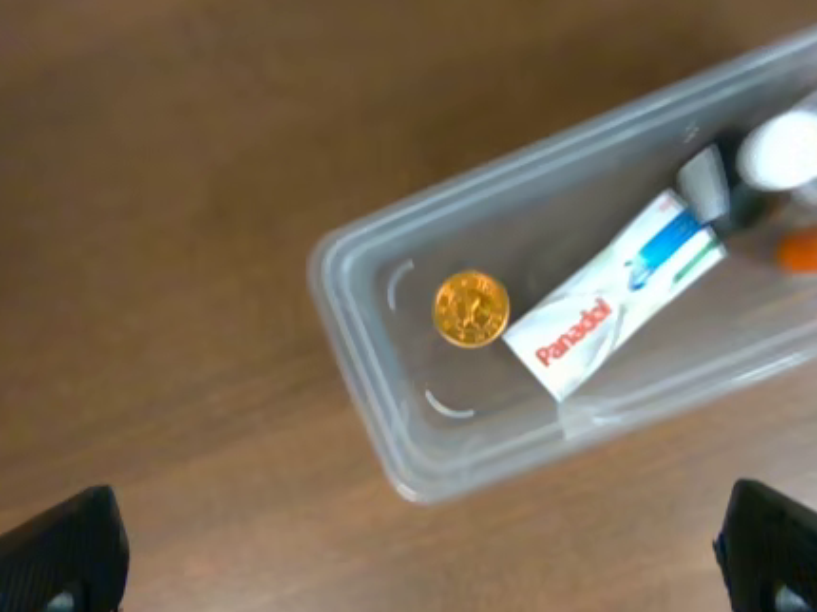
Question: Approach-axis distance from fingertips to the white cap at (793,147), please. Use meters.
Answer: 0.183 m

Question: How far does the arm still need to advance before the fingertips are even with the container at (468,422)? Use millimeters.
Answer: 234 mm

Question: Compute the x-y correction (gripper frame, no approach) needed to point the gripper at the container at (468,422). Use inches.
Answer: 0.9 in right, 6.4 in down

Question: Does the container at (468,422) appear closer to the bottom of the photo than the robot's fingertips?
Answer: no

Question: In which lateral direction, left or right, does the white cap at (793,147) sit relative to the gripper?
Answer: right

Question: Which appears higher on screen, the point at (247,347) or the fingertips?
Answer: the point at (247,347)

